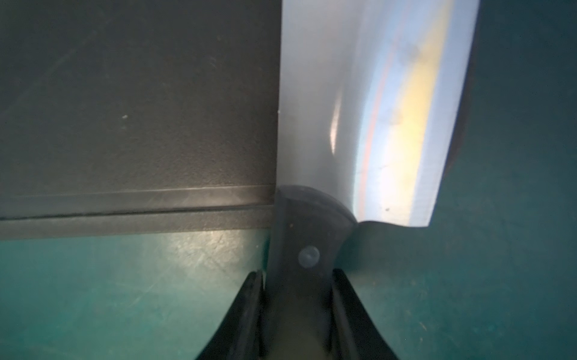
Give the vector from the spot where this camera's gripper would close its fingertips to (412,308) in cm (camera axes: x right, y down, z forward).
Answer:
(6.4, 1.7, 1.6)

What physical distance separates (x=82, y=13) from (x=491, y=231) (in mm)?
207

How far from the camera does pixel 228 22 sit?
0.270 ft

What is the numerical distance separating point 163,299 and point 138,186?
58mm

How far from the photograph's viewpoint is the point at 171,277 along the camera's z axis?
0.344ft

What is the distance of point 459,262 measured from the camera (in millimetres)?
105

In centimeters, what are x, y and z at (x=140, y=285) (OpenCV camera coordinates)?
(-7.7, 5.4, 10.6)

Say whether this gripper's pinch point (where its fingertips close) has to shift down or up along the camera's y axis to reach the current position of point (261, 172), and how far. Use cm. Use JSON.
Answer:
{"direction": "up", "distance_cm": 5.2}

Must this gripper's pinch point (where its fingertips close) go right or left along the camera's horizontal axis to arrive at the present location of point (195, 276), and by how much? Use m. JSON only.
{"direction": "left", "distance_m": 0.053}

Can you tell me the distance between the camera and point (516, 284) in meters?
0.108

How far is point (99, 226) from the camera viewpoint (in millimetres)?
99

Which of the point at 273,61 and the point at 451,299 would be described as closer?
the point at 273,61

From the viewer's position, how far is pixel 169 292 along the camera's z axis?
10.6cm

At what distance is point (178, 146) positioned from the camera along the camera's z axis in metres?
0.092

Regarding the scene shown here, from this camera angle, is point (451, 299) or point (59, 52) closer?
point (59, 52)

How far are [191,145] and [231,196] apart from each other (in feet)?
0.091

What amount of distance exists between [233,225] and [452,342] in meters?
0.139

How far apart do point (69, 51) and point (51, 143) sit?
3.9 cm

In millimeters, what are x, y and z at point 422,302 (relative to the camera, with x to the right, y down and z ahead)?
(74, 64, 110)

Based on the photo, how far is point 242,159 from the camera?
3.66 inches

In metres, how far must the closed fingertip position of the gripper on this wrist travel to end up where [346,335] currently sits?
0.034

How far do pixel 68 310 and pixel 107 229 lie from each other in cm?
5.3

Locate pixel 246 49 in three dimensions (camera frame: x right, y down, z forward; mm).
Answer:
(-17, -49, 84)

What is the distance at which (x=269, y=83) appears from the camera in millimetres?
87
